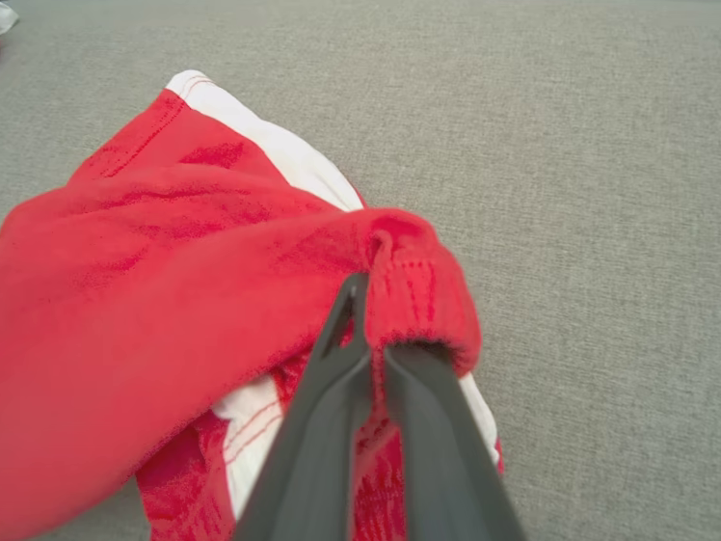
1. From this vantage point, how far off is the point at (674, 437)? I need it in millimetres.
approximately 176 millimetres
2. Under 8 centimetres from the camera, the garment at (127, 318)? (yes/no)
no
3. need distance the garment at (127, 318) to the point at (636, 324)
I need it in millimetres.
approximately 205 millimetres
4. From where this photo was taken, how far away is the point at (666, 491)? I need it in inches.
approximately 6.7 inches
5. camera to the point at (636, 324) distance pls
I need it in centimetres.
approximately 19.4 centimetres
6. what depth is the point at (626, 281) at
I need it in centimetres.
approximately 20.2 centimetres
